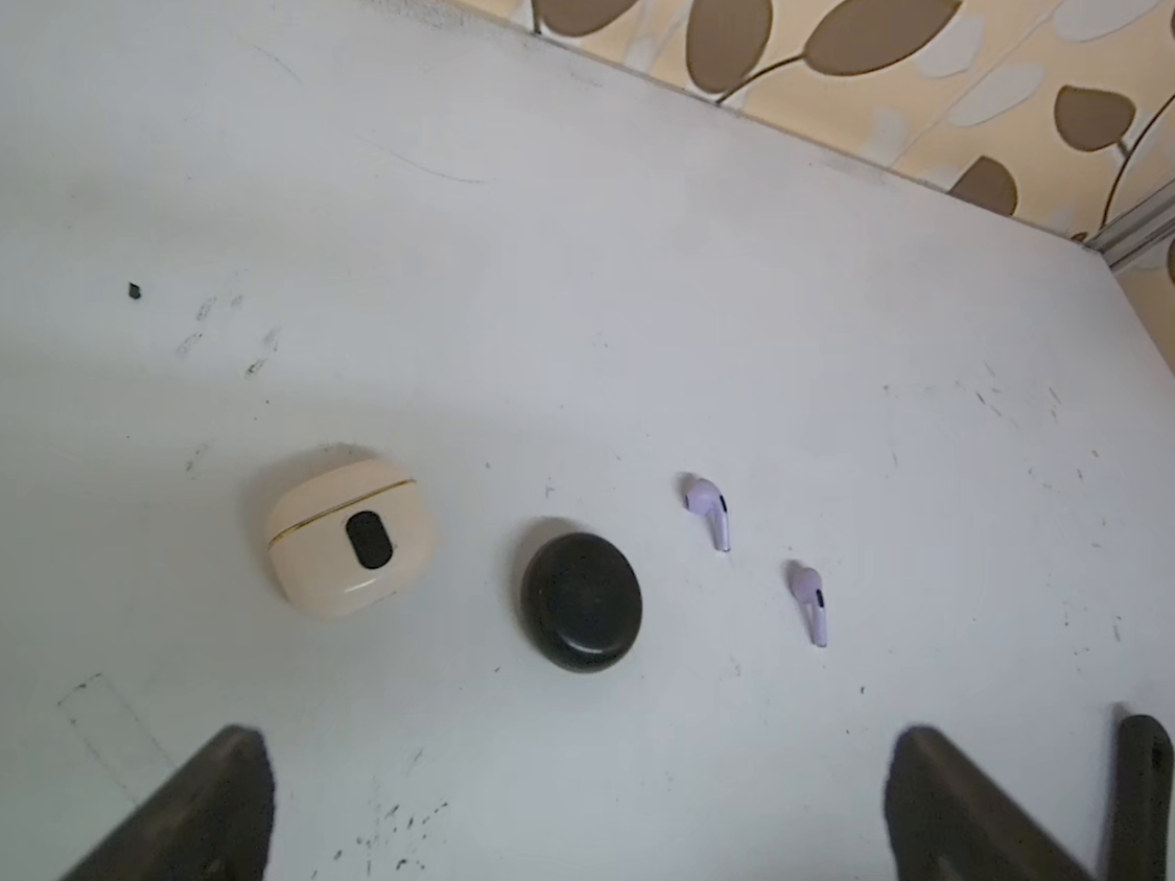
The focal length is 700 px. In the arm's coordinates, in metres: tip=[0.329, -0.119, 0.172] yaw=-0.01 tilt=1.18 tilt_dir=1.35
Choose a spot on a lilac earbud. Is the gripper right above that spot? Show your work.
Lilac earbud: at (804, 581)
Where the gripper would land: (339, 876)
Error right in the image ≈ 0.187 m
Error up in the image ≈ 0.109 m
Image right, in the arm's axes = (cos(yaw), sin(yaw)) = (cos(-0.01), sin(-0.01)) = (1.000, -0.010)
Image up, in the arm's axes = (-sin(yaw), cos(yaw)) = (0.010, 1.000)
Move = error right × image right + error up × image up = 0.187 × (1.000, -0.010) + 0.109 × (0.010, 1.000) = (0.188, 0.107) m
Goal = tip + move = (0.329, -0.119) + (0.188, 0.107) = (0.517, -0.012) m
Distance to move = √(0.188² + 0.107²) = 0.216 m
Lined up (within 0.02 m)? 0.216 ≥ 0.02, so no
